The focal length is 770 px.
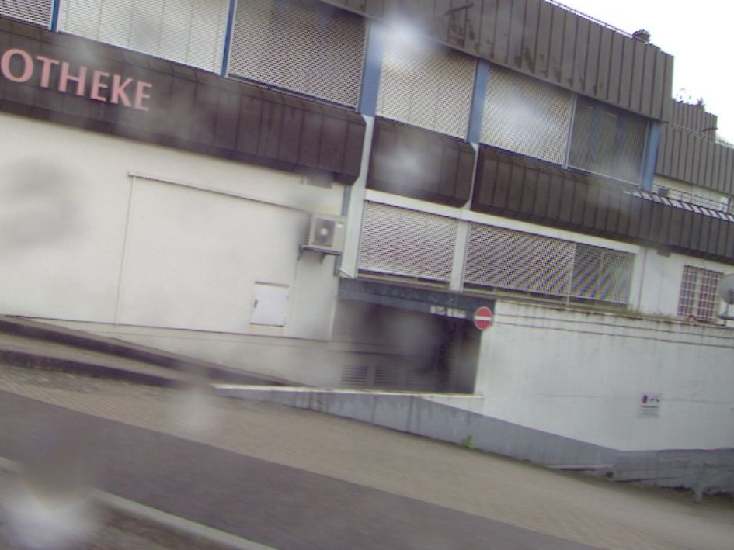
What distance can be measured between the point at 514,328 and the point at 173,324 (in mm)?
6527

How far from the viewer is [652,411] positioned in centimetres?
1767

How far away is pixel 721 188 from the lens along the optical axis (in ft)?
122

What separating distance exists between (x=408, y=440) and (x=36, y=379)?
18.2ft

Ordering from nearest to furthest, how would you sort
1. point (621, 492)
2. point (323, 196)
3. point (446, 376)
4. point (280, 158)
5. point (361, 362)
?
point (621, 492) → point (280, 158) → point (323, 196) → point (361, 362) → point (446, 376)

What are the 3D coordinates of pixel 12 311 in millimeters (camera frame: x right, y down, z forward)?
(-6398, 637, 13053)

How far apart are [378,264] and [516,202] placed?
4.65m

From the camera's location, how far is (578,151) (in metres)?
23.0

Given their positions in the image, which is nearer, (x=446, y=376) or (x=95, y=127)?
(x=95, y=127)

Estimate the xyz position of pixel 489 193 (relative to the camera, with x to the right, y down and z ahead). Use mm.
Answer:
(2998, -1976, 20302)

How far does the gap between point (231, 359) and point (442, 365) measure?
5.95 meters

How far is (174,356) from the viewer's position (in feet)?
49.5

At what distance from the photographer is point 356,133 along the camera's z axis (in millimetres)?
17415

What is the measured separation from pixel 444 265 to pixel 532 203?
3.22 m

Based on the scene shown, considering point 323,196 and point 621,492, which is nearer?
point 621,492

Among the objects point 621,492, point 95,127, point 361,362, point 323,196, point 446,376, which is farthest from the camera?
point 446,376

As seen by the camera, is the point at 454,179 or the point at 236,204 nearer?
the point at 236,204

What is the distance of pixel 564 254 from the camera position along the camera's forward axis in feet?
74.6

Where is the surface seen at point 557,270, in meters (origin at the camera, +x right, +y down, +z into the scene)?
(5.12, -0.13, 22.54)

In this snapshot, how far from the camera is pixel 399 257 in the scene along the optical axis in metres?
18.8

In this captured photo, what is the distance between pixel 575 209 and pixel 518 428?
30.5 feet

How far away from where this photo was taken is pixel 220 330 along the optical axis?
15892 millimetres

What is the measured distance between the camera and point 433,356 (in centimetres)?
1990
